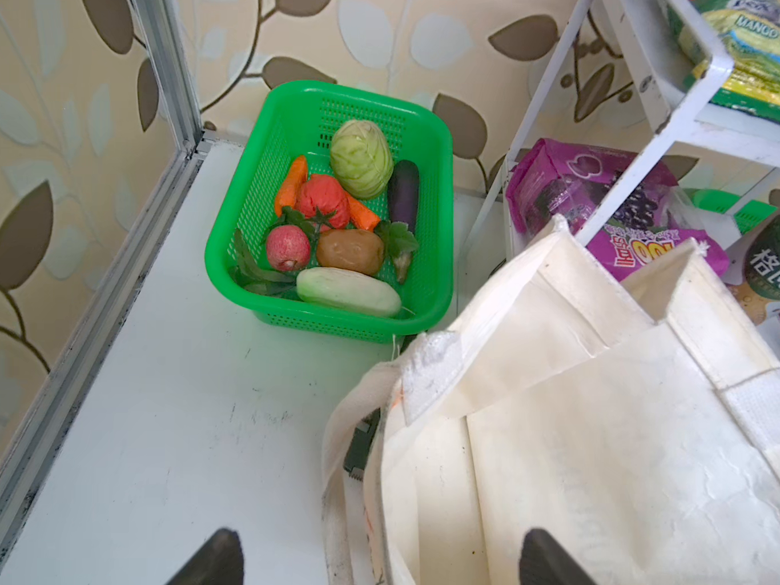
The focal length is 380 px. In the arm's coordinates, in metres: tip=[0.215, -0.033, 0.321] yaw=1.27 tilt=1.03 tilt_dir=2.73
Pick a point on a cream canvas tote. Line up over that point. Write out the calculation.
Cream canvas tote: pixel (607, 466)
Where the gripper would land: (315, 579)
Error right in the image ~ 0.213 m
Error up in the image ~ 0.068 m
Image right, in the arm's axes = (cos(yaw), sin(yaw)) = (cos(1.27), sin(1.27)) = (0.296, 0.955)
Image up, in the arm's axes = (-sin(yaw), cos(yaw)) = (-0.955, 0.296)
Move = error right * image right + error up * image up = 0.213 * (0.296, 0.955) + 0.068 * (-0.955, 0.296) = (-0.002, 0.224) m
Target = tip + move = (0.215, -0.033) + (-0.002, 0.224) = (0.213, 0.191) m
Distance to move = sqrt((-0.002)**2 + 0.224**2) = 0.224 m
Lined up to begin with (within 0.02 m)? 0.224 >= 0.02, so no
